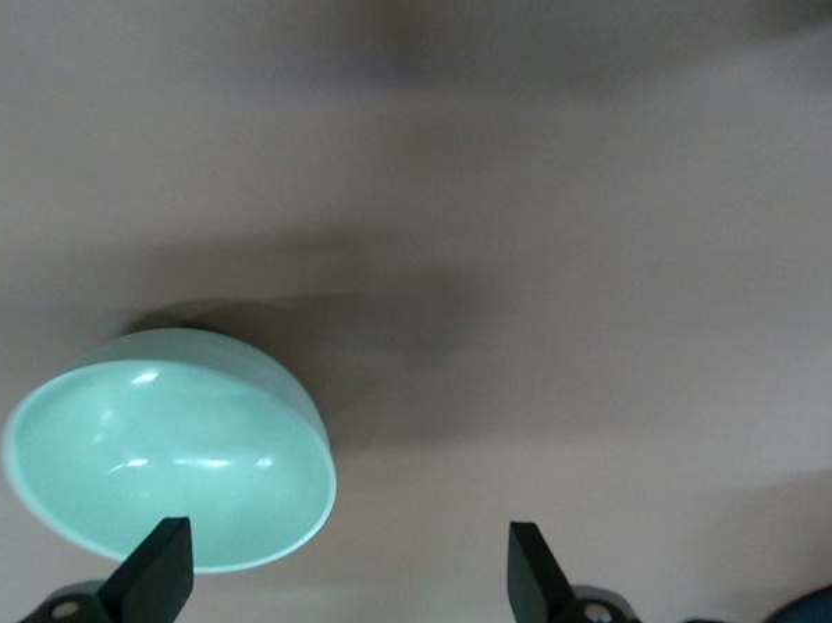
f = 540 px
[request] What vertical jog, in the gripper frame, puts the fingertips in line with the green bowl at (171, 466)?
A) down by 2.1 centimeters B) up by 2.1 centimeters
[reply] A) down by 2.1 centimeters
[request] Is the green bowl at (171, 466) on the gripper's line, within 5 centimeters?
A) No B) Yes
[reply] A) No
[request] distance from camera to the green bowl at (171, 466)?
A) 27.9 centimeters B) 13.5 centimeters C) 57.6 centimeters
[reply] A) 27.9 centimeters
